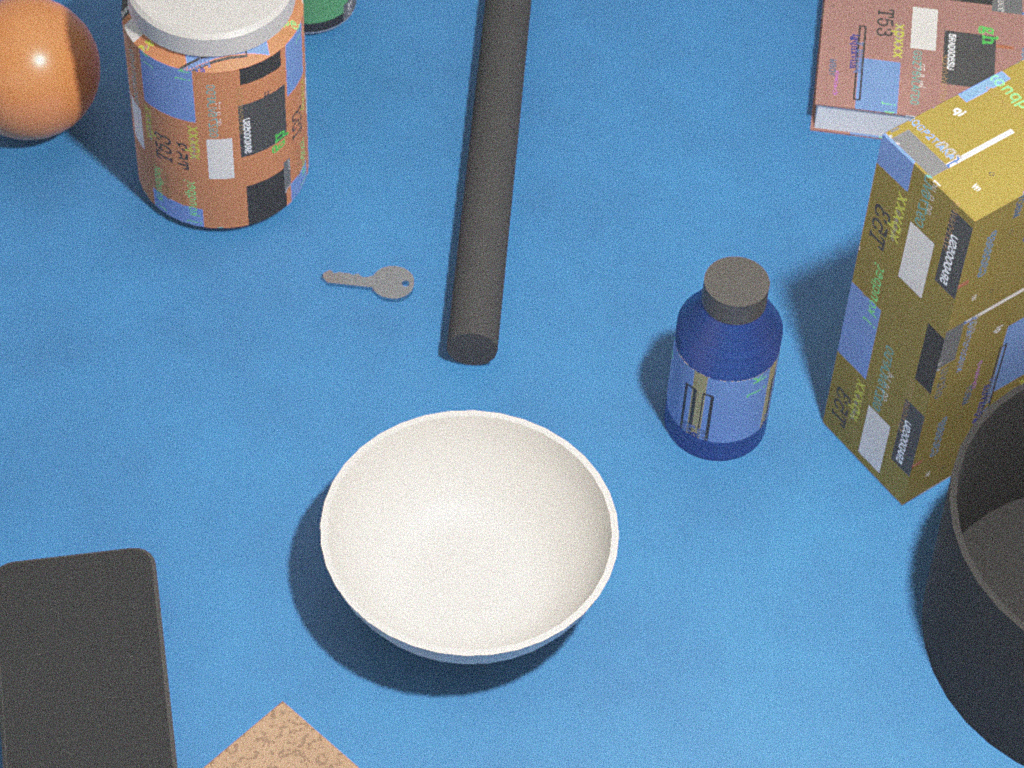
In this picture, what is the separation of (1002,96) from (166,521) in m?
0.429

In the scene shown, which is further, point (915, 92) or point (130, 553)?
point (915, 92)

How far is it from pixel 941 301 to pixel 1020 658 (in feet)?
0.517

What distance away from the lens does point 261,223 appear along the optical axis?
4.575 ft

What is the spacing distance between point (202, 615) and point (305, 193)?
0.858 feet

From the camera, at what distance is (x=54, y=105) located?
4.531ft

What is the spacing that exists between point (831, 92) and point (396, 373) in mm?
287

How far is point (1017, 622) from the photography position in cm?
114.7

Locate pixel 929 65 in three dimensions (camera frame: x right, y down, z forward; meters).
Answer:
(0.222, -0.169, 1.452)

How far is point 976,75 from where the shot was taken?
1.449 m

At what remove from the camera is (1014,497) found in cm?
129.7

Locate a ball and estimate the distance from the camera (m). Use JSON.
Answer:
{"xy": [44, 69], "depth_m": 1.371}

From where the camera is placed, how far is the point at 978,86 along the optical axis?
46.68 inches

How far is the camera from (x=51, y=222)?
139.0 centimetres

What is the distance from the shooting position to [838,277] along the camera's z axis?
138.6 cm

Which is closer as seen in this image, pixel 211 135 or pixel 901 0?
pixel 211 135

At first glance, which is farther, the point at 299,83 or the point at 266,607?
the point at 299,83

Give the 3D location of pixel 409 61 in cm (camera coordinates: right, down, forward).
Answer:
(-5.5, -17.3, 146.9)

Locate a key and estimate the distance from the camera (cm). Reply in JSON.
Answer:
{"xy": [379, 283], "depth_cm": 136.8}
